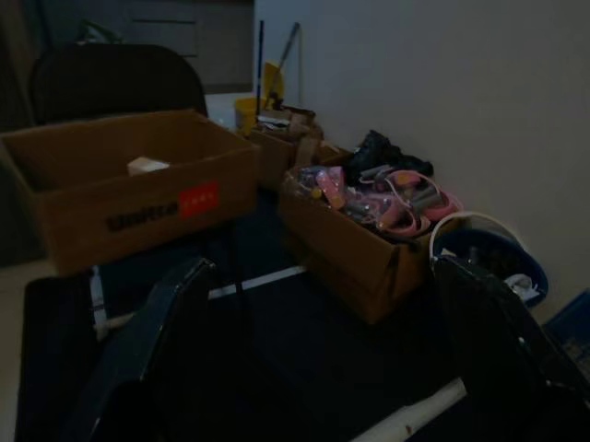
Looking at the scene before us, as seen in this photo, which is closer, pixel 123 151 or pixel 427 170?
pixel 123 151

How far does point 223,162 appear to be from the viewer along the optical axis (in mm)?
802

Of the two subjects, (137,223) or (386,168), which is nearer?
(137,223)

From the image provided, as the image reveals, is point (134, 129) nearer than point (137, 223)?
No

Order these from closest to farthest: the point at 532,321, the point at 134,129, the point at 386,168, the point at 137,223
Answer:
the point at 532,321 → the point at 137,223 → the point at 134,129 → the point at 386,168

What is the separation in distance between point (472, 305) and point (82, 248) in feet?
2.406

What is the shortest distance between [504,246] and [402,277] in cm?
30.7

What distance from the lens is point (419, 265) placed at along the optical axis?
103.6 cm

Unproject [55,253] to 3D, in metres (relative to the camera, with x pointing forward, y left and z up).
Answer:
(0.653, 0.425, -0.060)

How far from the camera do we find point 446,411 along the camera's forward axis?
35.81 inches

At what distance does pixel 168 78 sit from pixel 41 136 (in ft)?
1.110

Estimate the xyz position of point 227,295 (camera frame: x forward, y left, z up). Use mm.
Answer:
(1195, 228, -240)

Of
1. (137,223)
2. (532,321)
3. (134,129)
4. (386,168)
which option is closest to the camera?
(532,321)

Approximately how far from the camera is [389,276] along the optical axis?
1022 mm

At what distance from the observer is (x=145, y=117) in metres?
0.951

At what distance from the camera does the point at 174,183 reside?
743 mm

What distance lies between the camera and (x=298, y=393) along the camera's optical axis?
3.040 feet

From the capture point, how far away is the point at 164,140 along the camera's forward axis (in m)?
1.012

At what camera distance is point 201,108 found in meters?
1.043

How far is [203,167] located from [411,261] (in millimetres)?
588

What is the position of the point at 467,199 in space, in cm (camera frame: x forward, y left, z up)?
(119.0, -53.3, 6.4)

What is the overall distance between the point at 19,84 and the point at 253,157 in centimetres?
73.9

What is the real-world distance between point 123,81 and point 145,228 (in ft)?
1.456
